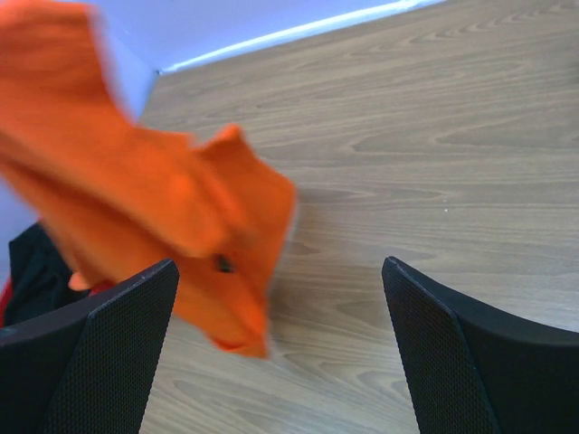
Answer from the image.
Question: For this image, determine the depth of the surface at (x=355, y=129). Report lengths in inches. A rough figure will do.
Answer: Close to 19 inches.

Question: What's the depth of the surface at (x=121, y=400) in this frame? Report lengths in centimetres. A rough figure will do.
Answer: Approximately 10 centimetres.

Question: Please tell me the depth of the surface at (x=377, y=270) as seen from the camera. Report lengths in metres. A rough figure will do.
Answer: Looks like 0.40 metres.

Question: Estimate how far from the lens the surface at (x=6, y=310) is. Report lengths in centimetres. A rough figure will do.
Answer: The depth is 63 centimetres.

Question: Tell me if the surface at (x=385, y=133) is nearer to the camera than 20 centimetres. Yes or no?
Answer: No

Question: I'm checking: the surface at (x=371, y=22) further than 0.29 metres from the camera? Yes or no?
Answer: Yes

